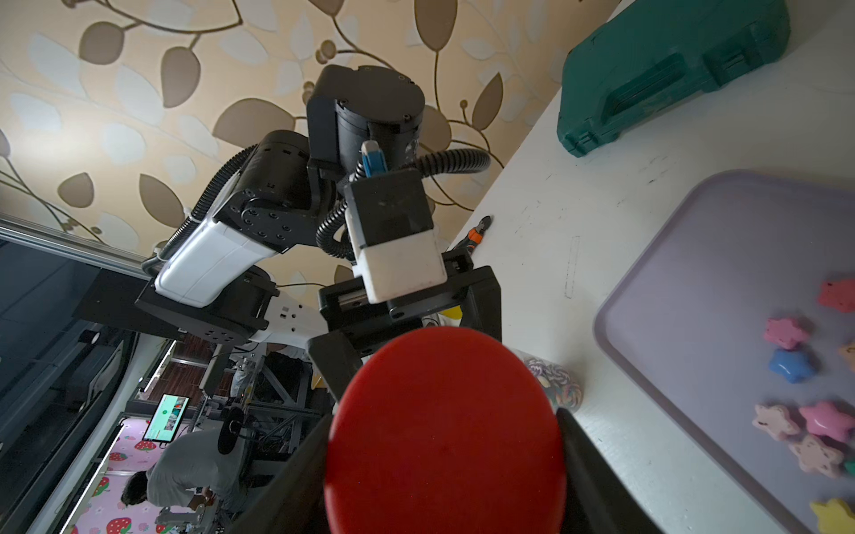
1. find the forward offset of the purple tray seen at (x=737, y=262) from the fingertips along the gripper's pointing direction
The along-axis distance from the fingertips to the purple tray works out to 189mm.
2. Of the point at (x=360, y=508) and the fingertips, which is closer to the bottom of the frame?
The point at (x=360, y=508) is closer to the bottom edge than the fingertips.
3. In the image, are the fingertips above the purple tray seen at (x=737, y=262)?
No.
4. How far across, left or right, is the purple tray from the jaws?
The left-right offset of the purple tray with respect to the end effector is 281mm to the right.
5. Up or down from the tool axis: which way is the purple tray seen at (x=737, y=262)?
In the gripper's own frame, pointing straight at the purple tray seen at (x=737, y=262) requires the gripper to move down.
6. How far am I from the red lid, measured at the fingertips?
Distance from the fingertips to the red lid: 13mm.
